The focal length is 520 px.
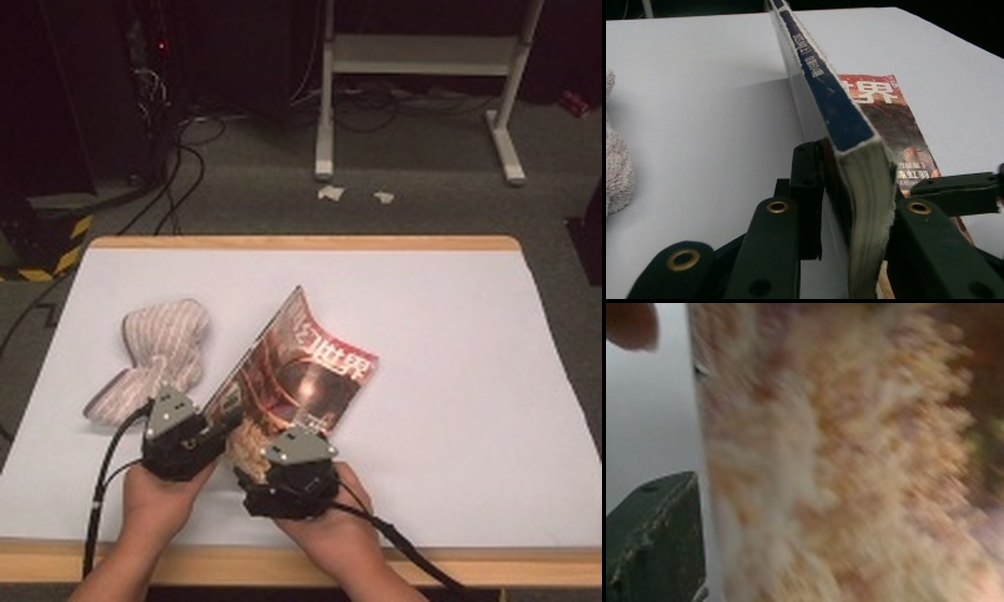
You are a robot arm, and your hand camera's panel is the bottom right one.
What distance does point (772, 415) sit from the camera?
0.104m

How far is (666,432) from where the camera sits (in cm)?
17.8

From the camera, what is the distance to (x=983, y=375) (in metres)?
0.107

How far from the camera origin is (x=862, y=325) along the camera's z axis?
10.2 centimetres

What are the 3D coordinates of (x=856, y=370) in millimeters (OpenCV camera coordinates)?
(10, -16, 102)

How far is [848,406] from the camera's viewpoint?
102mm

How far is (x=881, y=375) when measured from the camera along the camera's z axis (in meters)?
0.102

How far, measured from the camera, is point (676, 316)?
220 mm

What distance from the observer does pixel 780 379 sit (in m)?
0.103

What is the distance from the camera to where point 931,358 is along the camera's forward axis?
0.341ft
